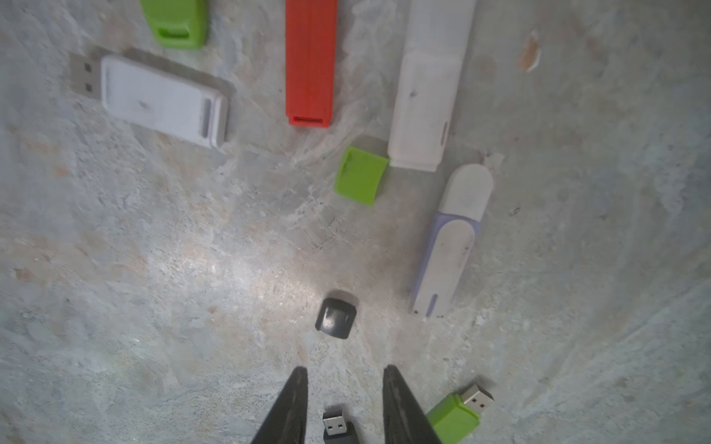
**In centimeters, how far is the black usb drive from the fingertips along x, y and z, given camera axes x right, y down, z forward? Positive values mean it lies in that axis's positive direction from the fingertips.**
[-0.5, 5.7, 5.6]

